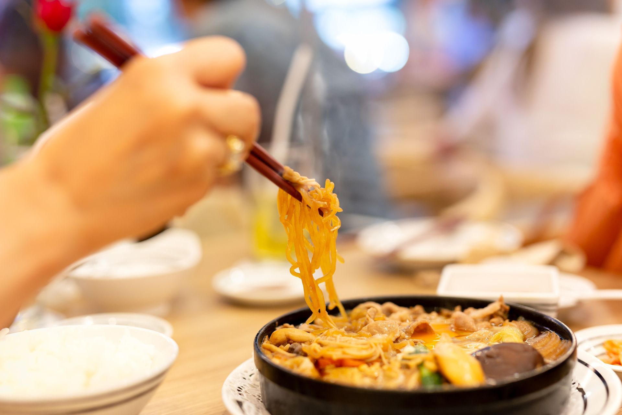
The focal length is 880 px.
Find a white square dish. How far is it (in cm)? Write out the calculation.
Location: (504, 284)
Edge pixels: (440, 278), (558, 289)
Size in the image = sqrt((558 - 440)^2 + (289 - 278)^2) = 119 px
Real size: about 10.0 cm
Depth = focal length * real size / size in the image = 880 * 10.0 / 119 = 73.9 cm
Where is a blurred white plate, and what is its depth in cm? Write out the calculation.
Location: (437, 243)
Edge pixels: (359, 243), (522, 238)
Size in the image = sqrt((522 - 359)^2 + (243 - 238)^2) = 163 px
Real size: about 18.1 cm
Depth = focal length * real size / size in the image = 880 * 18.1 / 163 = 97.7 cm
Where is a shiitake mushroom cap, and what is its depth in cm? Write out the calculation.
Location: (508, 360)
Edge pixels: (476, 358), (543, 358)
Size in the image = 543 - 476 = 67 px
Real size: about 4.0 cm
Depth = focal length * real size / size in the image = 880 * 4.0 / 67 = 52.5 cm
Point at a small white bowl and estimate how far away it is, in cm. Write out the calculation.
Location: (139, 272)
Edge pixels: (81, 291), (201, 251)
Size in the image = sqrt((201 - 81)^2 + (291 - 251)^2) = 126 px
Real size: about 11.6 cm
Depth = focal length * real size / size in the image = 880 * 11.6 / 126 = 81.0 cm
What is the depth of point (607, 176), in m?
0.985
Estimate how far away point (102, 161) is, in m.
0.477
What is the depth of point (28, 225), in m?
0.482
